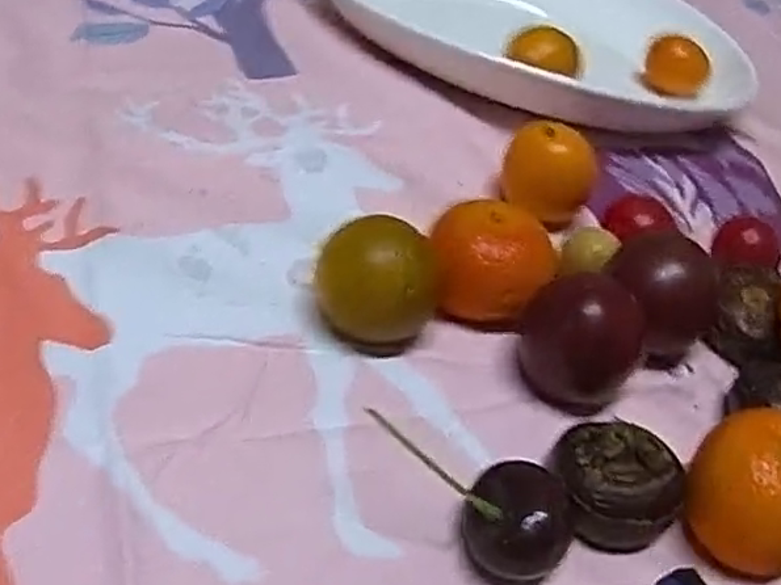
- Tracing a straight line with your finger from the yellow-green round fruit located at column 373, row 283 toward the orange located at column 759, row 497, do you move right or left?
- right
- If a laser pointer held at the orange located at column 759, row 497 put its dot on the yellow-green round fruit located at column 373, row 283, in which direction across the image was it shining, right or left?
- left
